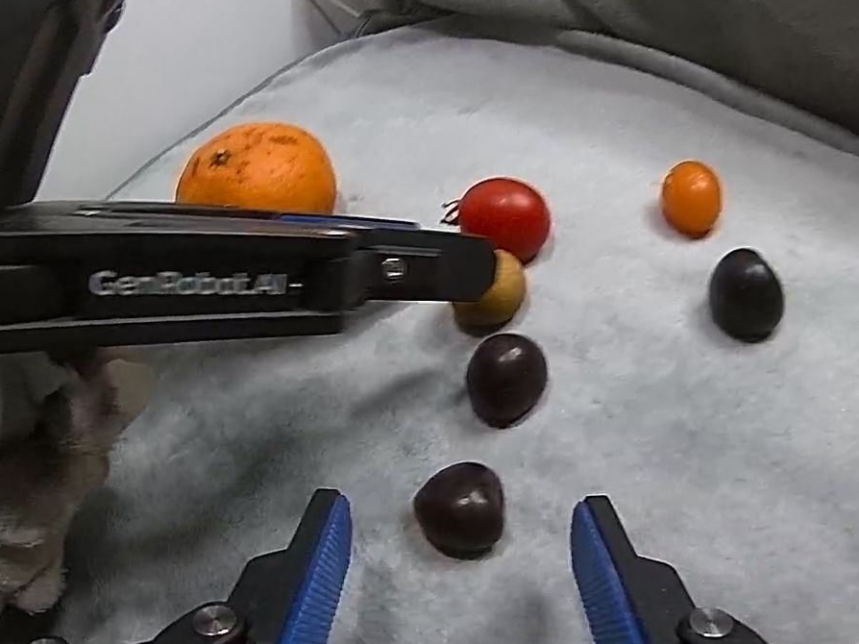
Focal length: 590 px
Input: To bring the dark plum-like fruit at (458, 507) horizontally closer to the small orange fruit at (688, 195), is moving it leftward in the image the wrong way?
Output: yes
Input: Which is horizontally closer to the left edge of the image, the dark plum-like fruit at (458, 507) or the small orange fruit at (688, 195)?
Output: the dark plum-like fruit
